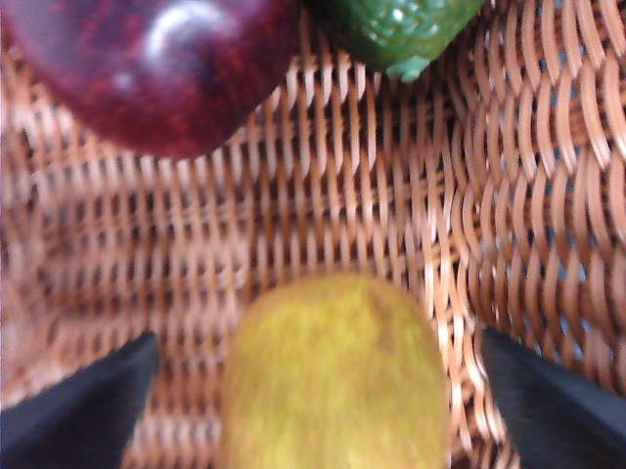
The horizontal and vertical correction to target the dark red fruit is 3.4 cm left and 7.1 cm up.
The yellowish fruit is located 2.8 cm from the end effector's fingertips.
